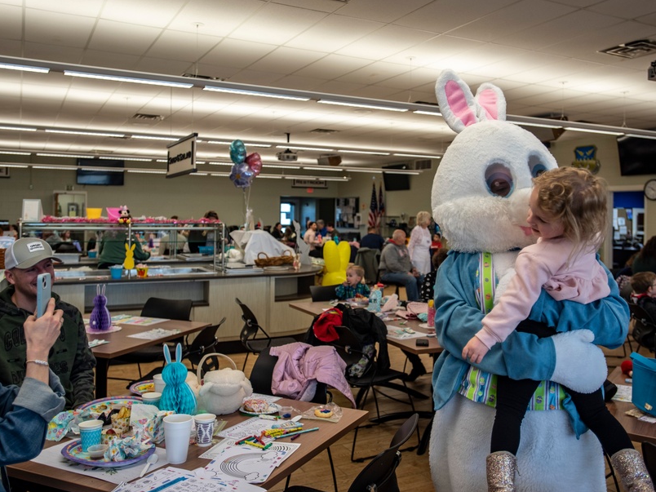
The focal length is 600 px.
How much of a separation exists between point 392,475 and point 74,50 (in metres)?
6.38

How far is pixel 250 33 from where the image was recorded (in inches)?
243

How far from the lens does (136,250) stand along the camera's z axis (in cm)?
756

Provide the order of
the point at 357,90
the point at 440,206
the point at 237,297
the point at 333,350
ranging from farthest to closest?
the point at 357,90, the point at 237,297, the point at 333,350, the point at 440,206

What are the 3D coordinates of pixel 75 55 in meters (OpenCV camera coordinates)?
(-2.99, -2.25, 7.02)

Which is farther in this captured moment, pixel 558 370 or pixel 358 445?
pixel 358 445

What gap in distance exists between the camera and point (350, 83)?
327 inches

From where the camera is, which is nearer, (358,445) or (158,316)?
(358,445)

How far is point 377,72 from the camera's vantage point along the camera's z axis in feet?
25.1

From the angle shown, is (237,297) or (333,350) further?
(237,297)

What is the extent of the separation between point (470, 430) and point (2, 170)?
60.9ft

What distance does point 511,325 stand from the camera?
1.71 m

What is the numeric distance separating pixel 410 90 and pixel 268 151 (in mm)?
7881

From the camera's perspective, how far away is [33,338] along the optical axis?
1645 mm

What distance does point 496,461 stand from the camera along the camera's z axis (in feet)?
5.55

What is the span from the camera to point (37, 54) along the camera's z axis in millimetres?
6950

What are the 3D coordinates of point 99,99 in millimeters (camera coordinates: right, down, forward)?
(-3701, -2361, 9588)

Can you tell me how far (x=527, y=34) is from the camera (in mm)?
6096

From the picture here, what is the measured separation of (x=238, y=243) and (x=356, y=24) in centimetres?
327

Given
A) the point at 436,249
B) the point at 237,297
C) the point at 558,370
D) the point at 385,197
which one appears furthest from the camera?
the point at 385,197

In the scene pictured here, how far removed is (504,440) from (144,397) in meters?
1.37

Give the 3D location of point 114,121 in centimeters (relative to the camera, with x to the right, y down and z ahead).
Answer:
(-425, -247, 1183)

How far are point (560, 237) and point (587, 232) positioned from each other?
8 cm
